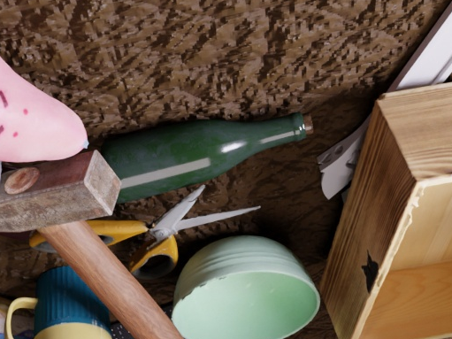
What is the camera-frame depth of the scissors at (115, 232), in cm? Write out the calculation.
Opposite edges: (30, 245), (259, 206)
True size parallel to the image plane ~ 21.9 cm
Size in the image = sqrt((259 - 30)**2 + (245 - 206)**2) = 232 px
Focal length ~ 810 px
Distance from the camera = focal length * true size / size in the image = 810 * 21.9 / 232 = 76.5 cm
